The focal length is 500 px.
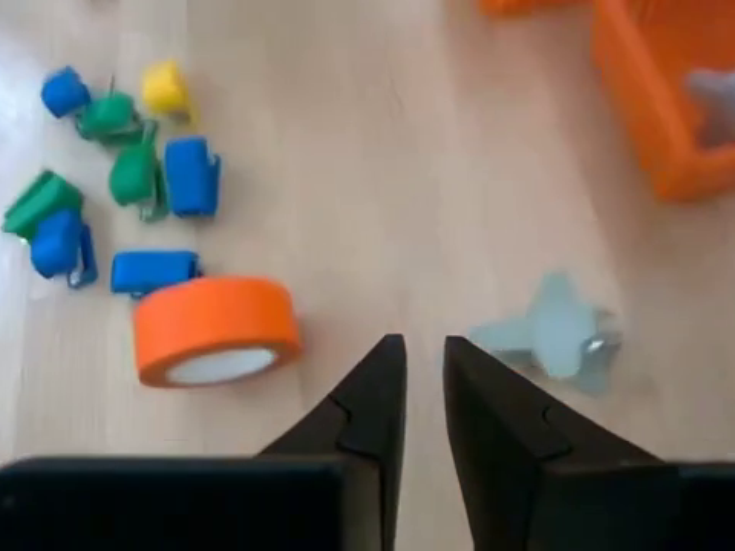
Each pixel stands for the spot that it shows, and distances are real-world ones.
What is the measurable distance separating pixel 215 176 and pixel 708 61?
241 millimetres

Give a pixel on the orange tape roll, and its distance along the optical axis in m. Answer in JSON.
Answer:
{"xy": [213, 331], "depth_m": 0.167}

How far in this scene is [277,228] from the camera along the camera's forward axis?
24.4 centimetres

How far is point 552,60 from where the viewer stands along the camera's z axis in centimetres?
24.1

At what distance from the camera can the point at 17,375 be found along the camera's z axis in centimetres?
24.7

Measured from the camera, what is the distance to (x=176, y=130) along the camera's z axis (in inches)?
10.85

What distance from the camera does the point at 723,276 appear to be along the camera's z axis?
19.4 centimetres

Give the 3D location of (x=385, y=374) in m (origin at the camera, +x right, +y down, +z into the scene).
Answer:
(0.003, 0.017, 0.083)

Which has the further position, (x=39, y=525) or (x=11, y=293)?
(x=11, y=293)

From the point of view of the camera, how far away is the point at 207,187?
0.243 metres

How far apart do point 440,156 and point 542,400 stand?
0.590 ft

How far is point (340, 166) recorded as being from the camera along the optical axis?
0.812ft

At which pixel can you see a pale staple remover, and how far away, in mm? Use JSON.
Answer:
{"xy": [553, 331], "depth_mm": 182}

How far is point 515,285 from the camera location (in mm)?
211

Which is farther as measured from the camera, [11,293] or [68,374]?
[11,293]

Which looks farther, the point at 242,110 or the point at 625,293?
the point at 242,110

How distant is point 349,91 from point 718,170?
0.172 m

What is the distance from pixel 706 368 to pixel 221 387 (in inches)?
7.87

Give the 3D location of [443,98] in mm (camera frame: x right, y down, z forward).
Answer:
(38, -89, 247)
